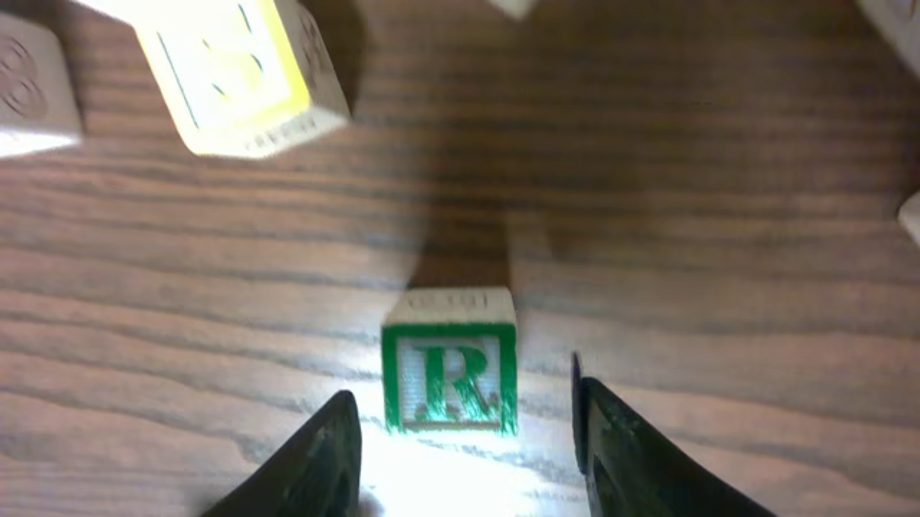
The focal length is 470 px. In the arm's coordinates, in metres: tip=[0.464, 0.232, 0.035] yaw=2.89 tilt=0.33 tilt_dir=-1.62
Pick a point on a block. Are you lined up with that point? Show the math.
Block: at (449, 335)
Going straight down, the gripper lands at: (459, 397)
Offset right in the image ≈ -0.003 m
Offset up in the image ≈ 0.016 m
Image right, in the arm's axes = (cos(yaw), sin(yaw)) = (cos(2.89), sin(2.89)) = (-0.969, 0.249)
Image up, in the arm's axes = (-sin(yaw), cos(yaw)) = (-0.249, -0.969)
Move = offset right · image right + offset up · image up = -0.003 · (-0.969, 0.249) + 0.016 · (-0.249, -0.969) = (-0.001, -0.016) m
Target = tip + move = (0.464, 0.232) + (-0.001, -0.016) = (0.463, 0.216) m
Length of the move = √((-0.001)² + (-0.016)²) = 0.016 m
Lined up (within 0.02 m)? 0.016 < 0.02, so yes
